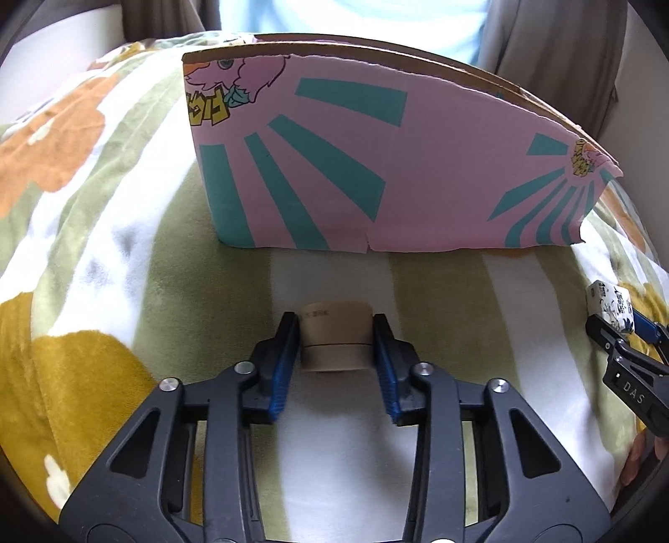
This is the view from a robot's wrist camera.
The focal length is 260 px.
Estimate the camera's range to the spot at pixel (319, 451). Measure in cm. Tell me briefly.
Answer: 8.6 centimeters.
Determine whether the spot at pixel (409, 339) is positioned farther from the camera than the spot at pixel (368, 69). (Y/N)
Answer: Y
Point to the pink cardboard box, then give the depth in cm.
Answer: (376, 166), 10.3 centimeters
